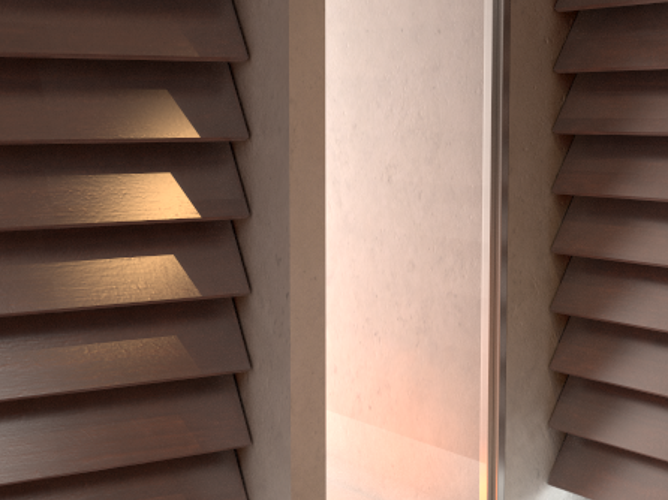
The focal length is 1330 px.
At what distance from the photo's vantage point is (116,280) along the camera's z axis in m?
3.07

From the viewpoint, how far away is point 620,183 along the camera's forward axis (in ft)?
13.1

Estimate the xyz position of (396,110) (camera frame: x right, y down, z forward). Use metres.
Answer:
(0.18, -0.41, 3.89)

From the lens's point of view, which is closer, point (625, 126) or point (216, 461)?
point (216, 461)

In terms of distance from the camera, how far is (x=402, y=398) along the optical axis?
3.99m

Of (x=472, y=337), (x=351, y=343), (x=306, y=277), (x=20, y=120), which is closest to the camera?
(x=20, y=120)

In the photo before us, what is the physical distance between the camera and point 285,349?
3141 millimetres

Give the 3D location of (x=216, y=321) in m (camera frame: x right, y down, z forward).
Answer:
(-0.29, 0.18, 3.28)

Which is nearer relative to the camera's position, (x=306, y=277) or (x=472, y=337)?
(x=306, y=277)

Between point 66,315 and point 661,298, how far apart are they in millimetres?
1784

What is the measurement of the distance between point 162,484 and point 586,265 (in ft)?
5.40

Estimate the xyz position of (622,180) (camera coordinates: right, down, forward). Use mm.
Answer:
(861, -208, 3981)

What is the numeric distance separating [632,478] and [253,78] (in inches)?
70.2

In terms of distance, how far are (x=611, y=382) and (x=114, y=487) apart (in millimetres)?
1628

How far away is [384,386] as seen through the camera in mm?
3953

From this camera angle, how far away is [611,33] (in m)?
4.03

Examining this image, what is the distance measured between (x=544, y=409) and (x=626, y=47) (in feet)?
3.87

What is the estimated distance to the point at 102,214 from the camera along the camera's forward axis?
3.02 metres

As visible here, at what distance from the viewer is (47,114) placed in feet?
9.68

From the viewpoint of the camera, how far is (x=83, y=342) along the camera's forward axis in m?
3.07

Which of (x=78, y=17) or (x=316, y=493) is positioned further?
(x=316, y=493)

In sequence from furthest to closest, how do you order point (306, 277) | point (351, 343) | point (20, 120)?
1. point (351, 343)
2. point (306, 277)
3. point (20, 120)

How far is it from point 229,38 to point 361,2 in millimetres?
720
